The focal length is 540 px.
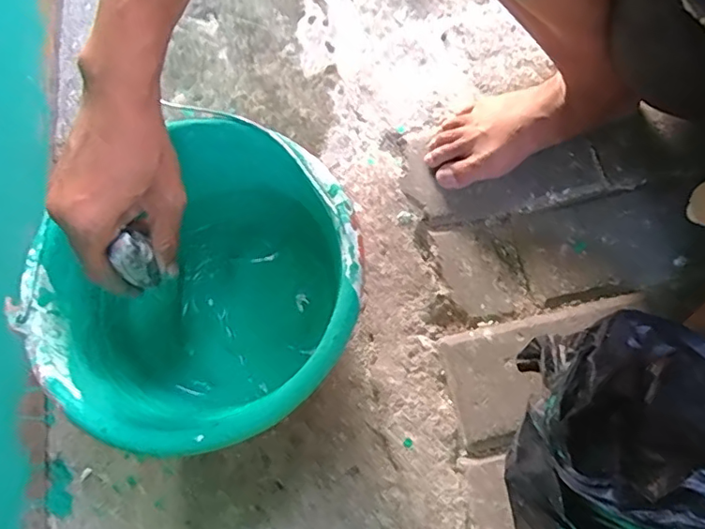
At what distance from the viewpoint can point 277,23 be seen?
0.632 meters

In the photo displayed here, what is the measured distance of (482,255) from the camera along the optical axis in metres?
0.517

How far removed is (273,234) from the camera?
526 mm

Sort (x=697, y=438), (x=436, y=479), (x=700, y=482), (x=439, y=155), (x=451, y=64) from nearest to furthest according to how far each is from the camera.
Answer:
(x=700, y=482), (x=697, y=438), (x=436, y=479), (x=439, y=155), (x=451, y=64)

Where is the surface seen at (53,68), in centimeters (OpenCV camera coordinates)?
(-32.8, -21.6, 62.7)

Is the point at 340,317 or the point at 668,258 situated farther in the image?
the point at 668,258

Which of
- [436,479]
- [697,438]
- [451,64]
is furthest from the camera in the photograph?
[451,64]

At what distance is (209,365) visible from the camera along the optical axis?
483 millimetres

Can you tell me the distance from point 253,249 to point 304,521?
250mm

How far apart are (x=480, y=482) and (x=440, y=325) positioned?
14.0 cm

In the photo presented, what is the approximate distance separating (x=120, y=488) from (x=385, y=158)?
1.307 ft

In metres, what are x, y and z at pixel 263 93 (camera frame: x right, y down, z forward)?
(-0.097, -0.191, 0.612)

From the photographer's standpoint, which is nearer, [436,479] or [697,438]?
[697,438]

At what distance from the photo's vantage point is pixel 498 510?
44.4 centimetres

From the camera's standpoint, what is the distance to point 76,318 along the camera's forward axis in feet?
1.441

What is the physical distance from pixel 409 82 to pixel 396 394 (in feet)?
1.083

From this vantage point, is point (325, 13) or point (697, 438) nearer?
point (697, 438)

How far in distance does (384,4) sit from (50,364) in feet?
1.668

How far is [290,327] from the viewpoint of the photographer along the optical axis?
20.04 inches

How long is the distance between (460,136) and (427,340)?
0.202 m

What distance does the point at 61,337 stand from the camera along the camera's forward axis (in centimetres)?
42.1

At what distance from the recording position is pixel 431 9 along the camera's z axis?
0.626 m

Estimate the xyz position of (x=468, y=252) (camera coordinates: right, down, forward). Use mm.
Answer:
(113, -11, 517)
